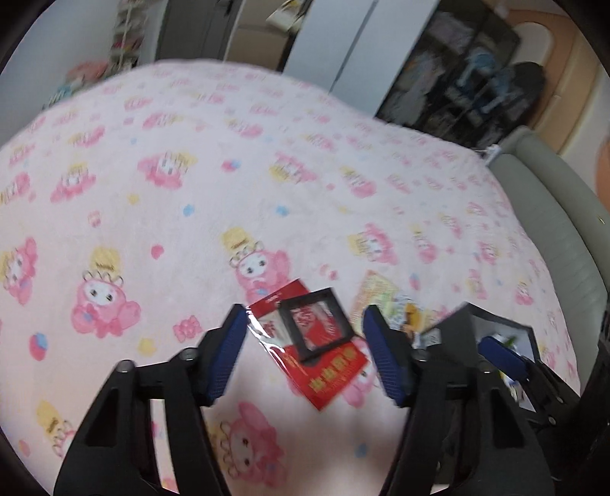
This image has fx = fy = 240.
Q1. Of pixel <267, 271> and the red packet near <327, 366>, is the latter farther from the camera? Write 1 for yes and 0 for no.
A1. 0

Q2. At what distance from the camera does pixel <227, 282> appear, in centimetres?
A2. 25.2 centimetres

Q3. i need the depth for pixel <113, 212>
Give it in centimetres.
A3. 23.0 centimetres

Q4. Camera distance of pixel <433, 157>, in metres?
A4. 0.849 metres

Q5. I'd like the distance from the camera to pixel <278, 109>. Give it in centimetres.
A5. 60.1 centimetres

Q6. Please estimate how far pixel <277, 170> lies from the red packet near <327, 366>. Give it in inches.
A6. 12.5 inches

